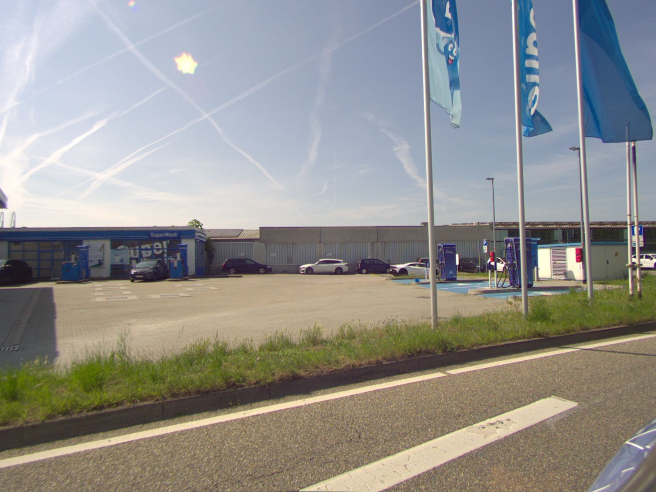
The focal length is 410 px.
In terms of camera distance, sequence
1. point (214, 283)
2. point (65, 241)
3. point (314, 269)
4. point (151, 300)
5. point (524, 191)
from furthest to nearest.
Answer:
point (314, 269) > point (65, 241) > point (214, 283) > point (151, 300) > point (524, 191)

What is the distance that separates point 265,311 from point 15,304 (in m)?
9.93

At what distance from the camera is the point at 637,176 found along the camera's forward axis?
11255 millimetres

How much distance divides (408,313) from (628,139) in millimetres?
6736

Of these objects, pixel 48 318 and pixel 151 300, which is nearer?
pixel 48 318

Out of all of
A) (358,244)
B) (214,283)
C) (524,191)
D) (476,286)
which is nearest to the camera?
(524,191)

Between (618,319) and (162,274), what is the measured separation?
27418 mm

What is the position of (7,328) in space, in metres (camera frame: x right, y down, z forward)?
(-8.01, 1.98, 9.88)

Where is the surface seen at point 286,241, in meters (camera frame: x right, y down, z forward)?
(-4.20, -0.40, 41.06)

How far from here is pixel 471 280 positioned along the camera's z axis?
25.2 meters

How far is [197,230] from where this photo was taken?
32.3m

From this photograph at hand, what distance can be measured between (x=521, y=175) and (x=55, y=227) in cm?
3300

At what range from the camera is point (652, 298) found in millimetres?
10088

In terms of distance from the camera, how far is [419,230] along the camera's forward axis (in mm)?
42979

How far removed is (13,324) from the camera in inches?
407

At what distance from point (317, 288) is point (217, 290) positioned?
5.58 m

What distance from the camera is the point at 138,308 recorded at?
1341 centimetres

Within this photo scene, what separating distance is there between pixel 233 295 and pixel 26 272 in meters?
20.2

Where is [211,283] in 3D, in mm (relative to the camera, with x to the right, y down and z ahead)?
(-7092, 2213, 24481)

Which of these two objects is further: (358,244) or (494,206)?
(358,244)

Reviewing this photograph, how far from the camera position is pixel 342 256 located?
1650 inches

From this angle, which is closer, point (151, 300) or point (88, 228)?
point (151, 300)

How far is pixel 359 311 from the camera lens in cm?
1213
